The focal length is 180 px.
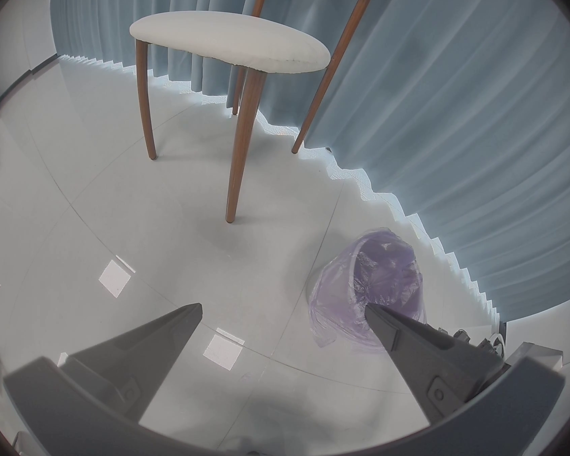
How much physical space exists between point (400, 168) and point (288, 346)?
733 millimetres

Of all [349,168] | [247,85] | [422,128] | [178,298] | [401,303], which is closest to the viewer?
[247,85]

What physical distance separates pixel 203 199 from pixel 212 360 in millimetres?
459

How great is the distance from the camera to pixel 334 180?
737 millimetres

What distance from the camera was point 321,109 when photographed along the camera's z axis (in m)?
0.554

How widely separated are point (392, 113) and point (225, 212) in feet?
2.070

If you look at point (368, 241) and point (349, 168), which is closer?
point (368, 241)

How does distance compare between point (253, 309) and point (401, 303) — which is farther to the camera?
point (253, 309)

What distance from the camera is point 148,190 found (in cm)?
46.1

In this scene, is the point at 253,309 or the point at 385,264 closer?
the point at 385,264

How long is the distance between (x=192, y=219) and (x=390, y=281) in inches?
21.92

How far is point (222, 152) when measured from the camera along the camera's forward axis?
603 mm

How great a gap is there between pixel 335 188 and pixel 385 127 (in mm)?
310

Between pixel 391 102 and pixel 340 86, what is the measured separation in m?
0.174

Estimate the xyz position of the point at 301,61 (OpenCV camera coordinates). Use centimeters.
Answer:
(2.4, -22.5, 17.8)

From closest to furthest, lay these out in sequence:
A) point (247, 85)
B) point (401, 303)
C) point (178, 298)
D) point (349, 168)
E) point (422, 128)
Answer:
point (247, 85)
point (401, 303)
point (178, 298)
point (422, 128)
point (349, 168)

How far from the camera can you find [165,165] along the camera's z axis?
0.508m

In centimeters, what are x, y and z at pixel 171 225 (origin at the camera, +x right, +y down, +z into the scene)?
(-32.9, -0.4, 45.0)

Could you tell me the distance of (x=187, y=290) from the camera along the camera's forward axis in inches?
15.92

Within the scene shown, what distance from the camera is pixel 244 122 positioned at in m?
0.241

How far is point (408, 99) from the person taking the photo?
1.314 ft

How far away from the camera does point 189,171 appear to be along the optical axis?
0.530 meters

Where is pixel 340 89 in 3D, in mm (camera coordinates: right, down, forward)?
(185, -453, 466)
